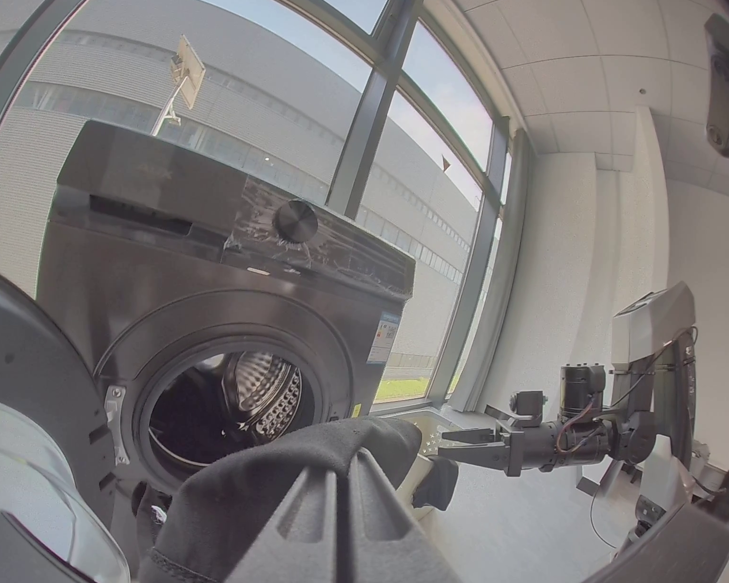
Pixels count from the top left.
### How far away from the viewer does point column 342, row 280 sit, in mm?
392 mm

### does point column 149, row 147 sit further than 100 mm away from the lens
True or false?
True

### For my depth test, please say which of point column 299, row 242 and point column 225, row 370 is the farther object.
Point column 225, row 370

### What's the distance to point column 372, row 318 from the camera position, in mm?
459 mm

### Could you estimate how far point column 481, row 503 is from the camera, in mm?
822 mm

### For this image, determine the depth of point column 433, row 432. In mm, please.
827 mm

